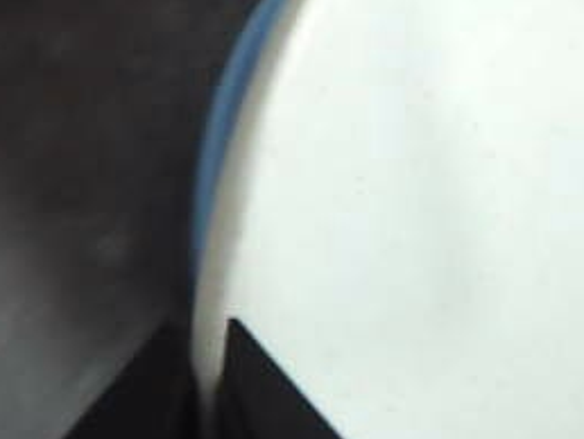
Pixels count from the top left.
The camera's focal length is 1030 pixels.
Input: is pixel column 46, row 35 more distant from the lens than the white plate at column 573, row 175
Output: Yes.
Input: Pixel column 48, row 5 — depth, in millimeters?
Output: 253mm.
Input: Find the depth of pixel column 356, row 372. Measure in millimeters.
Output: 147mm.
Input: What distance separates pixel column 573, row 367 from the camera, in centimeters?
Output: 17.4cm.
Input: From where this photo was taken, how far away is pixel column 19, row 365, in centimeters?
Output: 24.2cm.
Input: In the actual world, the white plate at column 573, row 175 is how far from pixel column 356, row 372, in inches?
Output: 1.9in.
